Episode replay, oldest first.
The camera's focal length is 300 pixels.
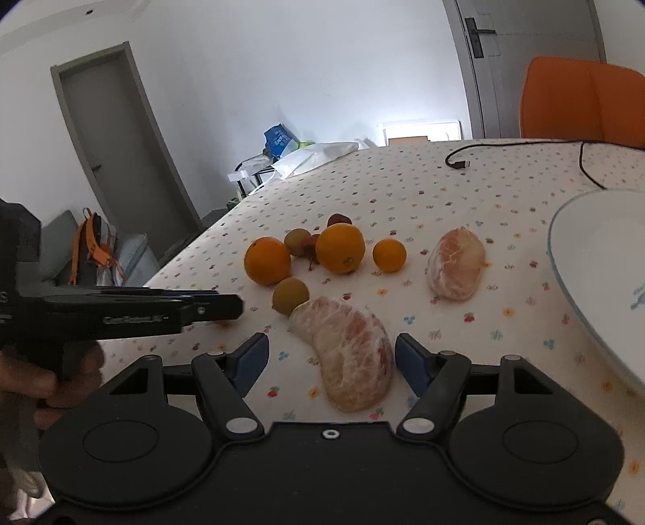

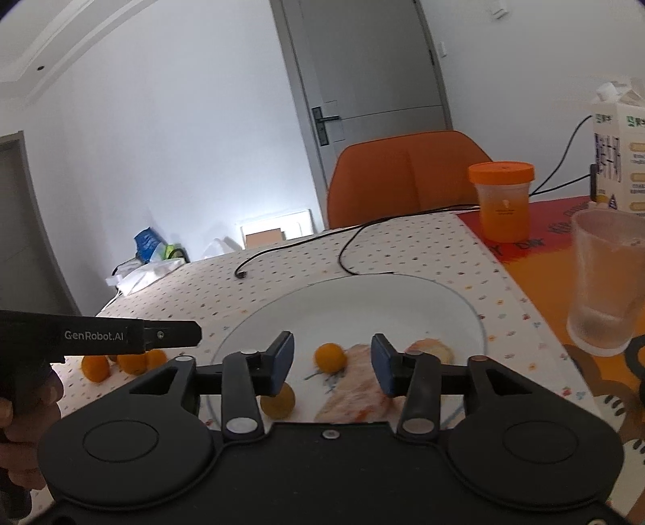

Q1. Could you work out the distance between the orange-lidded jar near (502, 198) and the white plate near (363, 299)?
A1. 0.246 m

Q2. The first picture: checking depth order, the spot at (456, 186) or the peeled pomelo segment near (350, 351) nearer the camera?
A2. the peeled pomelo segment near (350, 351)

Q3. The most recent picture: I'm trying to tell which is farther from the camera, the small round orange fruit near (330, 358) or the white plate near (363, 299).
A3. the white plate

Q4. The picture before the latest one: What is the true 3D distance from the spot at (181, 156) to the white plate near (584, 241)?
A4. 2.956 m

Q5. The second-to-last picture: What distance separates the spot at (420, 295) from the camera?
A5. 0.196 m

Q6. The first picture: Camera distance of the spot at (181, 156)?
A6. 2.437 m

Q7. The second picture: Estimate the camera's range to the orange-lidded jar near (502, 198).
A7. 0.353 m

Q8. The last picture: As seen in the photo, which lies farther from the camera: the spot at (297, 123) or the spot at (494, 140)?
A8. the spot at (297, 123)

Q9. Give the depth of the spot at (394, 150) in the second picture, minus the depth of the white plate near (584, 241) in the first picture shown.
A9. 0.613 m

